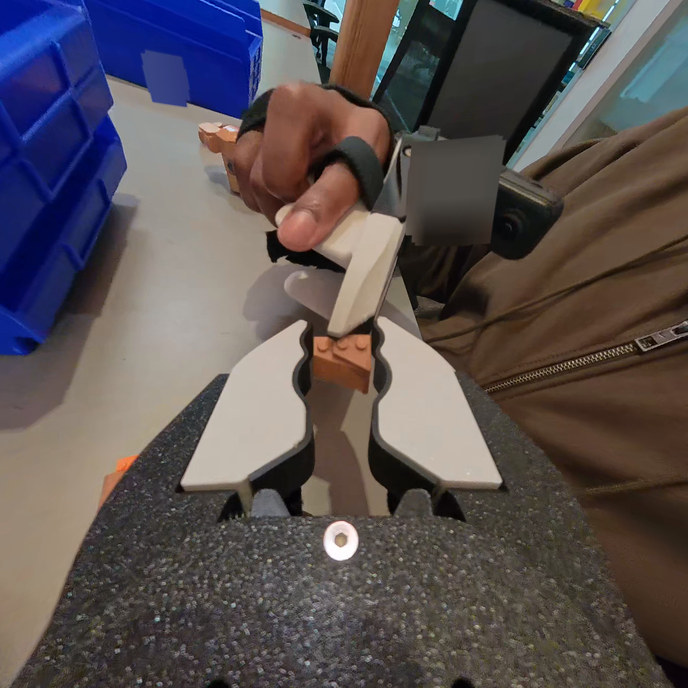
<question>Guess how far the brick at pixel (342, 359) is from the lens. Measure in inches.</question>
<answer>around 5 inches</answer>
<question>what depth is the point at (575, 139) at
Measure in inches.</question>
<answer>around 90 inches</answer>
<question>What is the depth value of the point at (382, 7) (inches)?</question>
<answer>around 45 inches</answer>
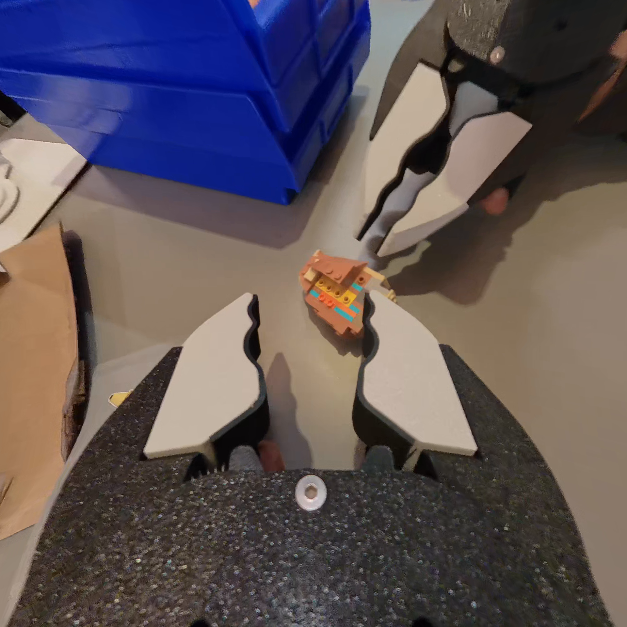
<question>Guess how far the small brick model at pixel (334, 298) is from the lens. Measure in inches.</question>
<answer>around 7 inches</answer>
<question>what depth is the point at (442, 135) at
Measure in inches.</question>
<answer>around 6 inches</answer>
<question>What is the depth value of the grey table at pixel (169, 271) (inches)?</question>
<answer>around 10 inches</answer>
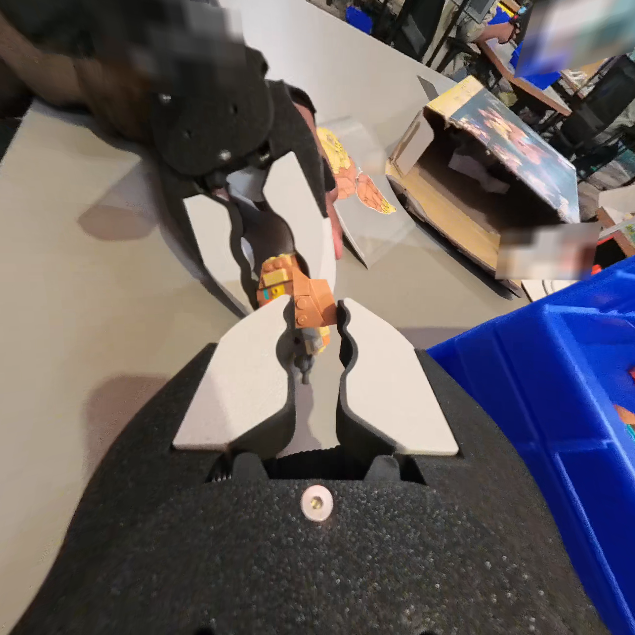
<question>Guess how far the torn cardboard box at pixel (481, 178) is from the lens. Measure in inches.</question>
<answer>around 18 inches</answer>
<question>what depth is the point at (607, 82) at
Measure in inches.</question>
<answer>around 101 inches</answer>
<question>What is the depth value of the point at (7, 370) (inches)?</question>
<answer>around 6 inches</answer>
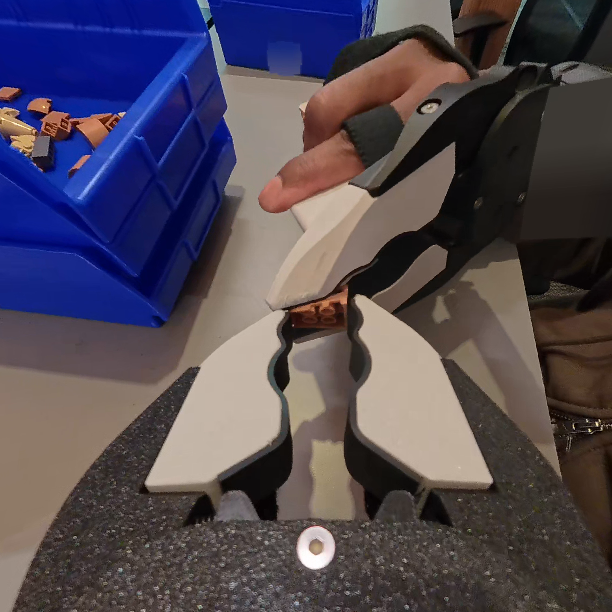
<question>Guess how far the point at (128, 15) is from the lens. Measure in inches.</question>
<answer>around 10 inches</answer>
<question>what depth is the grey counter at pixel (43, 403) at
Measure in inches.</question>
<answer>around 9 inches</answer>
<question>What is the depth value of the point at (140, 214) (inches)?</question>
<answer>around 8 inches</answer>
